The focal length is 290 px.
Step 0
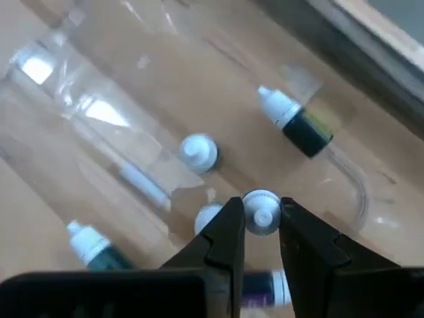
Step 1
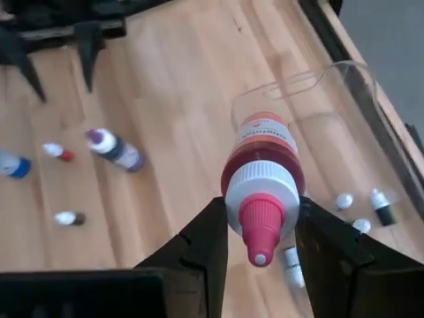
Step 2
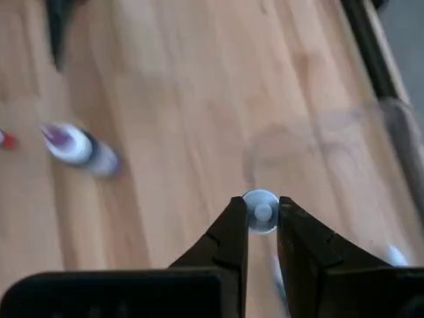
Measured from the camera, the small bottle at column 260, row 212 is 10.5cm away.
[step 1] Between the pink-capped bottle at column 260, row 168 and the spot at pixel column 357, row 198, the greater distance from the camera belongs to the spot at pixel column 357, row 198.
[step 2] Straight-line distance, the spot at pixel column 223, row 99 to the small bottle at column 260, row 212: 26.7cm.
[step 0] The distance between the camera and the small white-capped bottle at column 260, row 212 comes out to 9.8cm.
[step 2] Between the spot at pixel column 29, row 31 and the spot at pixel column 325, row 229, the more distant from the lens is the spot at pixel column 29, row 31.
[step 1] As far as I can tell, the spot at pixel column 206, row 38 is 49.4cm from the camera.
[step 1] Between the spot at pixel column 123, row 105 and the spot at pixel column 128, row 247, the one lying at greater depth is the spot at pixel column 123, row 105.
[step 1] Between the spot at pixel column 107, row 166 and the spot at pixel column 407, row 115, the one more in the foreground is the spot at pixel column 107, row 166.
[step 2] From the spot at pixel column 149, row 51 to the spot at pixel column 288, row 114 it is 19.2cm.
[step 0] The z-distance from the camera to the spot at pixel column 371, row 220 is 15.8cm.
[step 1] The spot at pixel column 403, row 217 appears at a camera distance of 34.9cm.
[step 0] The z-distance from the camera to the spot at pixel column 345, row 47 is 16.0cm.
